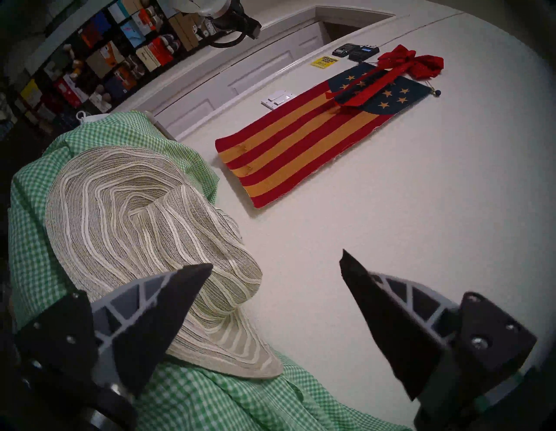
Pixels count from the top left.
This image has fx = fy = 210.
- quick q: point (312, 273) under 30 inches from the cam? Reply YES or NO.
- YES.
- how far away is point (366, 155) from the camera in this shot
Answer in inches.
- ~22.3 inches.
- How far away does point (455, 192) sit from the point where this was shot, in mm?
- ~440 millimetres.
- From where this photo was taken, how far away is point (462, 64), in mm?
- ~657 millimetres.
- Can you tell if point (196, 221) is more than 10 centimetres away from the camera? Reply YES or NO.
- YES.
